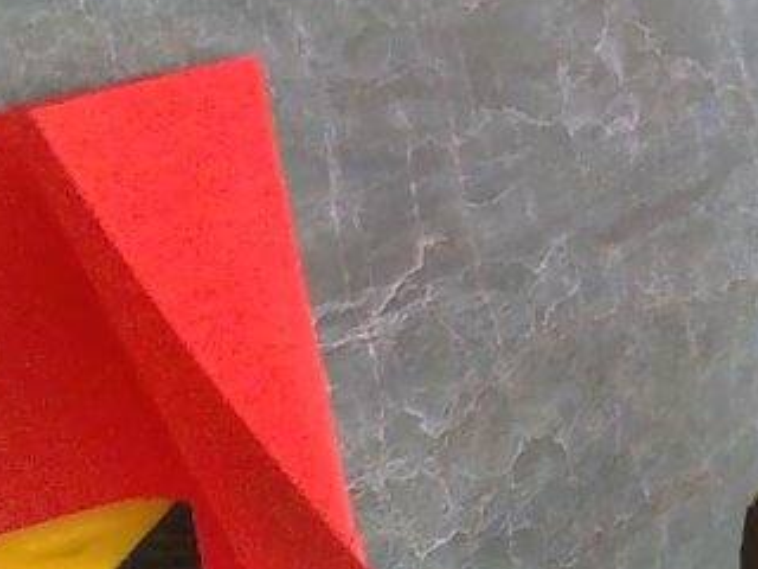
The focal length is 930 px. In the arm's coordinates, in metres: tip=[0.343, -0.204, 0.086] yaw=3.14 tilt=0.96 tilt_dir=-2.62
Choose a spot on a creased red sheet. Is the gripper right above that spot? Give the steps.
Creased red sheet: pixel (17, 318)
Where the gripper would land: (99, 421)
Error right in the picture ~ -0.011 m
Error up in the picture ~ 0.017 m
Picture right, in the arm's axes = (cos(yaw), sin(yaw)) = (cos(3.14), sin(3.14)) = (-1.000, 0.002)
Picture up, in the arm's axes = (-sin(yaw), cos(yaw)) = (-0.002, -1.000)
Move = error right * picture right + error up * picture up = -0.011 * (-1.000, 0.002) + 0.017 * (-0.002, -1.000) = (0.011, -0.017) m
New position = tip + move = (0.343, -0.204) + (0.011, -0.017) = (0.354, -0.221) m
Length of the move = sqrt(0.011**2 + (-0.017)**2) = 0.02025 m
Lined up (within 0.02 m)? 0.02025 >= 0.02, so no
